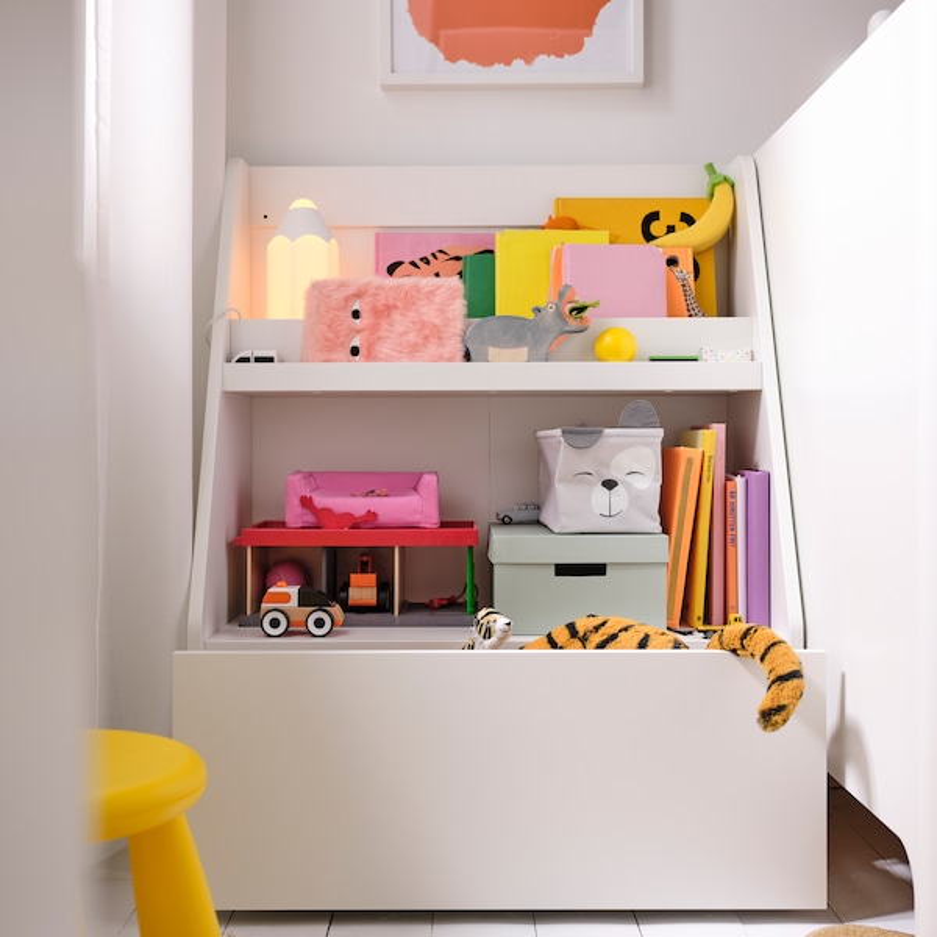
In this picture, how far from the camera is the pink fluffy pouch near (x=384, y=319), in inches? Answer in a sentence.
The distance between the lens and the pink fluffy pouch near (x=384, y=319) is 93.0 inches.
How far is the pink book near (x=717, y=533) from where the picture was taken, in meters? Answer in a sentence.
Measured from the camera, the pink book near (x=717, y=533) is 2.388 meters away.
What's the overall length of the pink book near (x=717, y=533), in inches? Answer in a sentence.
The overall length of the pink book near (x=717, y=533) works out to 11.3 inches.
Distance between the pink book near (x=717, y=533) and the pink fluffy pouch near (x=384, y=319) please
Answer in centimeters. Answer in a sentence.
The distance from the pink book near (x=717, y=533) to the pink fluffy pouch near (x=384, y=319) is 56.6 centimeters.
